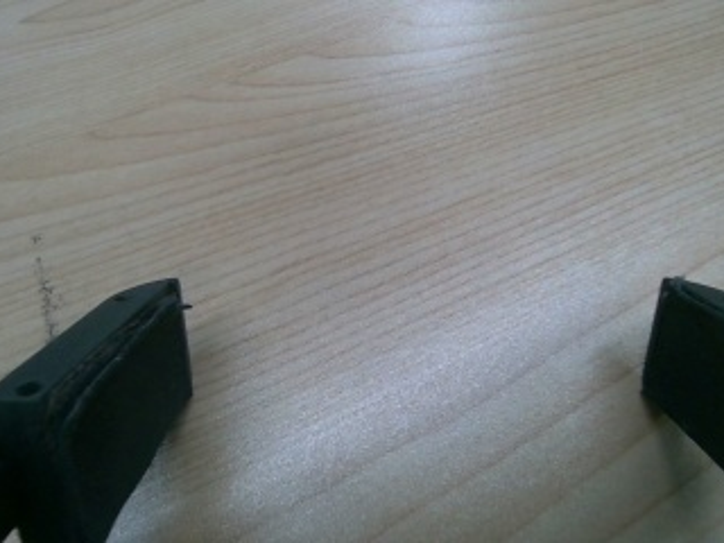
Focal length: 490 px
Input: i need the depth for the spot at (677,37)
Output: About 14.2 cm.
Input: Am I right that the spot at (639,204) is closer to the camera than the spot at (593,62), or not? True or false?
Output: True.
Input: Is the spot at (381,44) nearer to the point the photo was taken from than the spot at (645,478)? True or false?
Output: False.
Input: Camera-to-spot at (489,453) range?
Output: Maybe 9.1 cm.
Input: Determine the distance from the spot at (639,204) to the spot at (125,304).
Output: 11.2 cm
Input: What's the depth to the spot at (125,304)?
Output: Estimated at 7.5 cm.
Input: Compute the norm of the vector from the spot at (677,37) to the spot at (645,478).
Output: Straight line: 12.5 cm.
